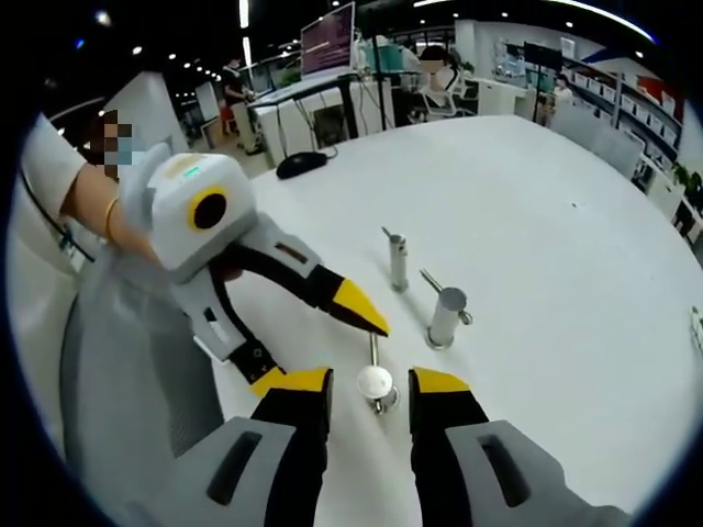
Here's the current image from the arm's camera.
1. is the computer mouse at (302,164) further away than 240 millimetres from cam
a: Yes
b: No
a
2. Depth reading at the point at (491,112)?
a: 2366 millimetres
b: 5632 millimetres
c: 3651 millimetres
a
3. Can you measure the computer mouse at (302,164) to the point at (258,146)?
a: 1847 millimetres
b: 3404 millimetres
b
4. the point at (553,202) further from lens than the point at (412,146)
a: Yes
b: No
b
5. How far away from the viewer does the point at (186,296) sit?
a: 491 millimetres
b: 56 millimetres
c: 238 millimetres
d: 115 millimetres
d
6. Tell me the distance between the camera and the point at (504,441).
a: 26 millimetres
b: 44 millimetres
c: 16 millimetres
b
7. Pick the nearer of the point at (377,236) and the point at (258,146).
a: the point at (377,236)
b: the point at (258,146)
a
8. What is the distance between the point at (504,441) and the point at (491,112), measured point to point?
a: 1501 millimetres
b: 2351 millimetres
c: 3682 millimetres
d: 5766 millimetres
c
